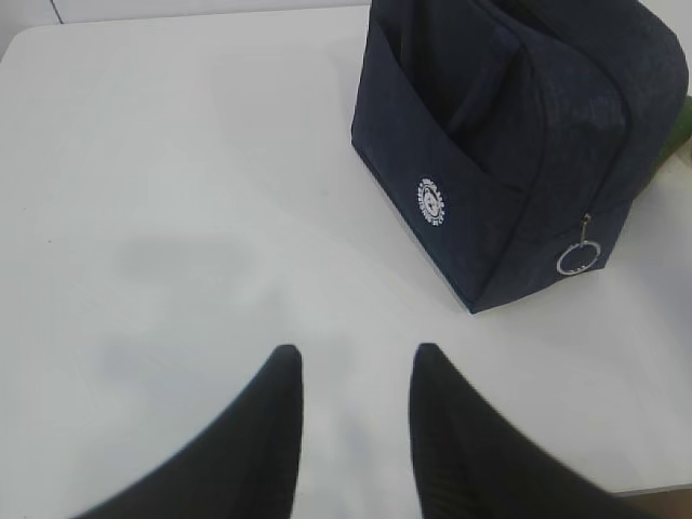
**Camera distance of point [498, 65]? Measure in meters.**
It's roughly 0.29m from the lens.

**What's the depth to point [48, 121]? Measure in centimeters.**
Close to 55cm.

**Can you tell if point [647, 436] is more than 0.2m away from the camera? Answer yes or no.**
Yes.

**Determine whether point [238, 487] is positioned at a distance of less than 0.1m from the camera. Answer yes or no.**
Yes.

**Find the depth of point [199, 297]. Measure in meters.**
I'd say 0.42m.

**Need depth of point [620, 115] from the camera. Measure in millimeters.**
283mm.

